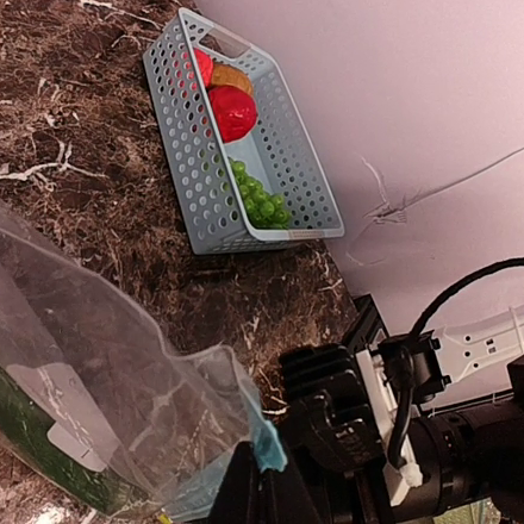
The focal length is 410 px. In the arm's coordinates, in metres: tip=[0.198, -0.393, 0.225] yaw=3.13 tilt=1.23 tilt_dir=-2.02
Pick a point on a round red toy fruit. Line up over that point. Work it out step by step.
Round red toy fruit: pixel (235, 112)
Going straight down, the gripper lands at: (11, 450)
Gap right in the image ≈ 0.127 m
Gap up in the image ≈ 0.376 m
Image right, in the arm's axes = (cos(yaw), sin(yaw)) = (cos(3.13), sin(3.13)) = (-1.000, 0.012)
Image up, in the arm's axes = (-sin(yaw), cos(yaw)) = (-0.012, -1.000)
Move = gap right · image right + gap up · image up = 0.127 · (-1.000, 0.012) + 0.376 · (-0.012, -1.000) = (-0.132, -0.374) m
Goal = tip + move = (0.198, -0.393) + (-0.132, -0.374) = (0.066, -0.767) m
Length of the move = √((-0.132)² + (-0.374)²) = 0.397 m
Lined up before the move (within 0.02 m)? 0.397 ≥ 0.02, so no
